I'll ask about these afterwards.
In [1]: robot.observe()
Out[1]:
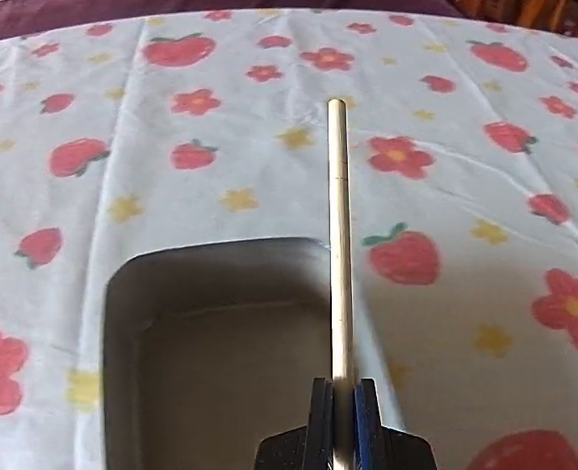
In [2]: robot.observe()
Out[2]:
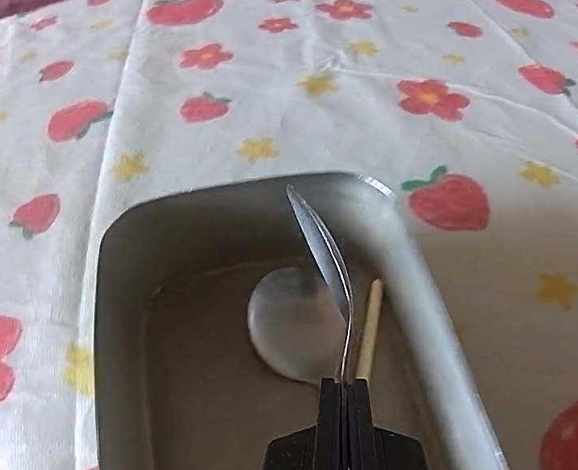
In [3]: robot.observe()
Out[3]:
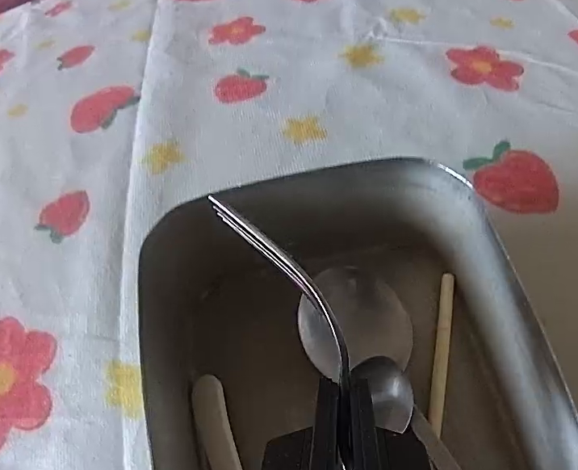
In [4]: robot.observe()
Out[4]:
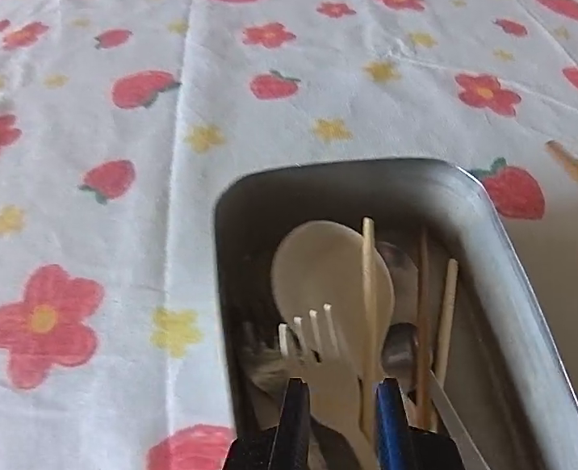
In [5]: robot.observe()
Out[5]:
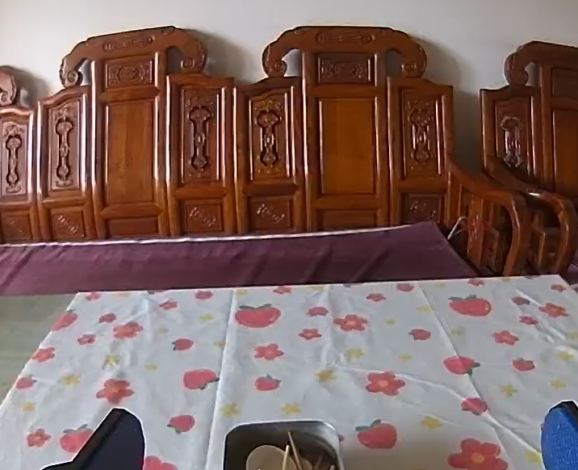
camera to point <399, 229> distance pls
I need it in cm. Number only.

151.5

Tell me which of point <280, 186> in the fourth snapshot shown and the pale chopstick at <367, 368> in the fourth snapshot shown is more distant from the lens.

point <280, 186> in the fourth snapshot shown

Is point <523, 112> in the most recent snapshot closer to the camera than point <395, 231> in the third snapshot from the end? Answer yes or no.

no

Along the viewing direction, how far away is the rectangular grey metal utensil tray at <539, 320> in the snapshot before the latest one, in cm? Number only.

17.0

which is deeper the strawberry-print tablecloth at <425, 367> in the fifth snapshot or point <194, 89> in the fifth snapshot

point <194, 89> in the fifth snapshot

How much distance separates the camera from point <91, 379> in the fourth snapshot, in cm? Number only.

21.2

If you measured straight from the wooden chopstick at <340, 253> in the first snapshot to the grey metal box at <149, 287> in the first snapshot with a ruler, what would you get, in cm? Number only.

15.0

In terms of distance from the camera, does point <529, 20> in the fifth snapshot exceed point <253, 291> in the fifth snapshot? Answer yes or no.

yes

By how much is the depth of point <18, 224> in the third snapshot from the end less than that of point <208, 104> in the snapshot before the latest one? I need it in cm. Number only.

7.3

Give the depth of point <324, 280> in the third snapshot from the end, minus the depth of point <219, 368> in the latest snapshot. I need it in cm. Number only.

-51.4

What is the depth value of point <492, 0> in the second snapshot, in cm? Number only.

49.2

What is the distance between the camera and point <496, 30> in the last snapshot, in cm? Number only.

149.0

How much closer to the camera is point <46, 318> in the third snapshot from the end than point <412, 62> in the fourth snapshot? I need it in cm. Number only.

15.4

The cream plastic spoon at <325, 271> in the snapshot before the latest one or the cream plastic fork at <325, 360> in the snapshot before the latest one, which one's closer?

cream plastic fork

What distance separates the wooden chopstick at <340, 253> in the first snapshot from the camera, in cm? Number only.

13.1

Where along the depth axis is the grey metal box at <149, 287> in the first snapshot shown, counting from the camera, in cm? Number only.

25.1

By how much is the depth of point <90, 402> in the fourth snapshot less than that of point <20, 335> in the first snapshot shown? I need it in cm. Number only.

6.0

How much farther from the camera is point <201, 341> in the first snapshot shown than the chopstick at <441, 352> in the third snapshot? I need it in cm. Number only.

8.5

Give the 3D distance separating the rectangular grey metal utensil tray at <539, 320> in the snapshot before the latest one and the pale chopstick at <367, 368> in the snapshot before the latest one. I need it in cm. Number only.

7.0

